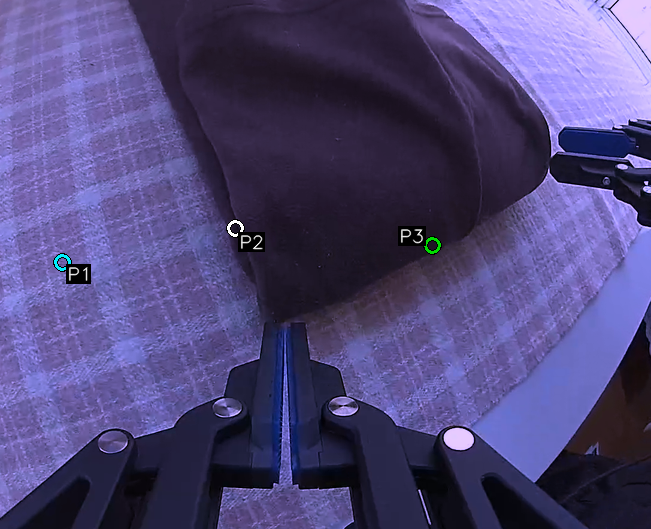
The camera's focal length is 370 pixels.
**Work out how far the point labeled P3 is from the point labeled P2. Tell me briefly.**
About 3.8 inches.

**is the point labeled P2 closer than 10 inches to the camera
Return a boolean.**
True

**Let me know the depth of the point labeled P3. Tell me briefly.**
About 7.0 inches from the camera.

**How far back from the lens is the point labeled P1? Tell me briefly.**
5.3 inches from the camera.

